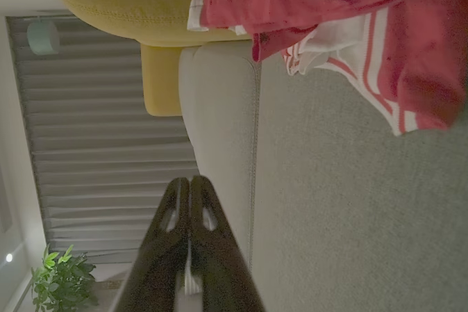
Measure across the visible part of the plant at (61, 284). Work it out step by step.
Real span: about 70.1 cm
Edges: (35, 307), (88, 262)
Apparent span = sqrt((88 - 35)^2 + (307 - 262)^2) = 70 px
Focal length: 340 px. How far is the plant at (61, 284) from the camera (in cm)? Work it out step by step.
Depth = focal length * real span / apparent span = 340 * 70.1 / 70 = 340.5 cm
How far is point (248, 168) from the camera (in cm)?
65.4
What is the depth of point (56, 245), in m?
4.364
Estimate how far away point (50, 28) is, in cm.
322.6
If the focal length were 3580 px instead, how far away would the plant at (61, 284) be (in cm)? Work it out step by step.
Depth = focal length * real span / apparent span = 3580 * 70.1 / 70 = 3585.1 cm
